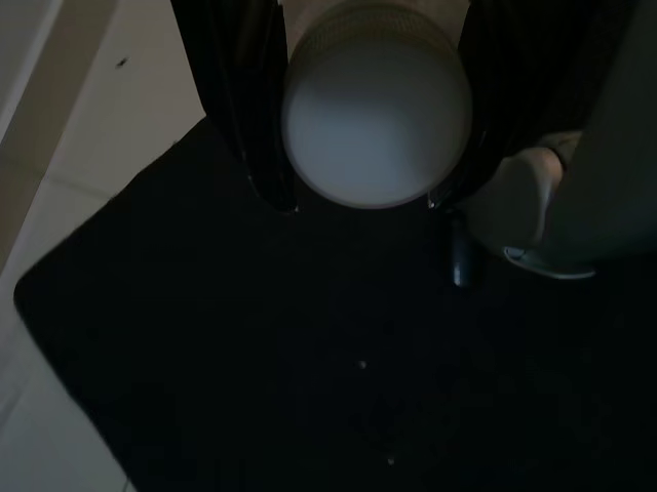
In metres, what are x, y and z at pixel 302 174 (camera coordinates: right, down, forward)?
(-0.005, -0.016, 0.084)

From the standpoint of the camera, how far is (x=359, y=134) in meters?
0.078

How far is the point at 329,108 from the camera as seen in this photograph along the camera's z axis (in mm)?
75

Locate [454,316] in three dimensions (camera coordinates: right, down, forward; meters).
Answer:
(0.176, 0.087, 0.563)

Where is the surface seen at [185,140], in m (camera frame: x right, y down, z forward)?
(-0.242, -0.192, 0.686)

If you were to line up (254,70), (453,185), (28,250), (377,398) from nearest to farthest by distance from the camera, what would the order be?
(254,70) → (453,185) → (377,398) → (28,250)

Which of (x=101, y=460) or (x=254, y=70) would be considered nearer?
(x=254, y=70)

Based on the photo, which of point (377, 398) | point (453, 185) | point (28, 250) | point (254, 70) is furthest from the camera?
point (28, 250)

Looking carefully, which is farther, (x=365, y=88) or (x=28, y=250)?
(x=28, y=250)

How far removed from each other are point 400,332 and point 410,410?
0.107 meters

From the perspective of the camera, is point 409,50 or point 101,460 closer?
point 409,50

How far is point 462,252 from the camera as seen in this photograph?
22.07 inches

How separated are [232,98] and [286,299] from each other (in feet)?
1.787

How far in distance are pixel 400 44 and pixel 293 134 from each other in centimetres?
2.5

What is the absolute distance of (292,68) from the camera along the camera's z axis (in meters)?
0.075

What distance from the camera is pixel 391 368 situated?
0.570 meters

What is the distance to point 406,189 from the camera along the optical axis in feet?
0.276

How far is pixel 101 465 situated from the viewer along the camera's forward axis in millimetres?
619

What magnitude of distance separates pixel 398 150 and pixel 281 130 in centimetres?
2.3

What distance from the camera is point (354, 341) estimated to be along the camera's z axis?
0.582 meters

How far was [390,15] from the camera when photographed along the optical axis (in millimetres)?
74

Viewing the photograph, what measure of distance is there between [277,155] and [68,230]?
76.2cm

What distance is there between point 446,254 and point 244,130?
52.7cm
